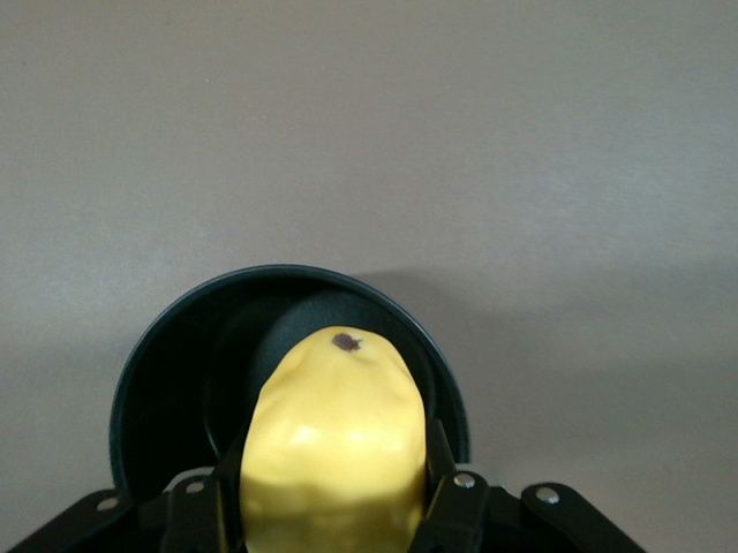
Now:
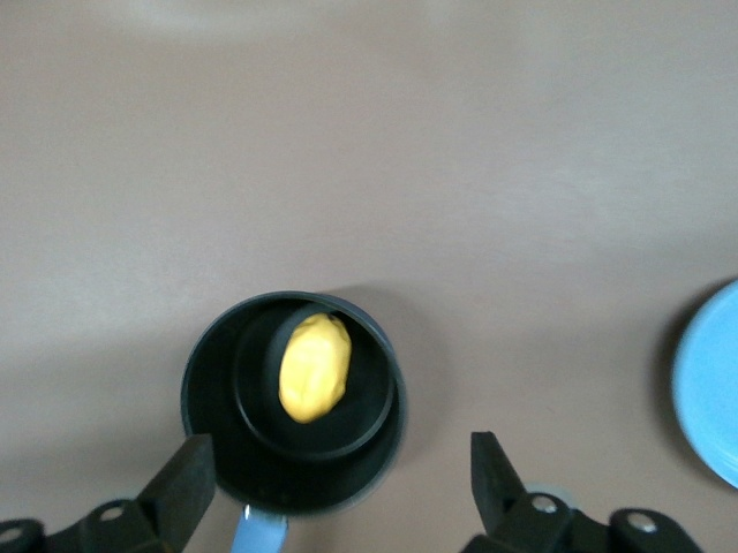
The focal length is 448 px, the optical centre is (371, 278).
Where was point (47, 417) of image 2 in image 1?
out of view
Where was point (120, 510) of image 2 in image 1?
on the gripper
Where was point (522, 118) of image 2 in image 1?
[674, 44]
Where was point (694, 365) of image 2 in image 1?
out of view
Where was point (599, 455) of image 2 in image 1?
out of view
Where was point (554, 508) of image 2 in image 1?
on the gripper
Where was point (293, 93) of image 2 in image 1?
out of view
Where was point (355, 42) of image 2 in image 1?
out of view
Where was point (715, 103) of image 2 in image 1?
out of view
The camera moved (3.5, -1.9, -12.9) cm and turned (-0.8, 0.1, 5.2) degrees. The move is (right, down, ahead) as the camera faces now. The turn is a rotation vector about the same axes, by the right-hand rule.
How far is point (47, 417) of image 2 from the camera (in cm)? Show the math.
Same point in image 1: out of view, so can't triangulate
Estimated depth ≈ 43.6 cm
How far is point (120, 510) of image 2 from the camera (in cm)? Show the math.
Same point in image 1: it moves with the camera, so can't triangulate
Estimated depth ≈ 10.4 cm
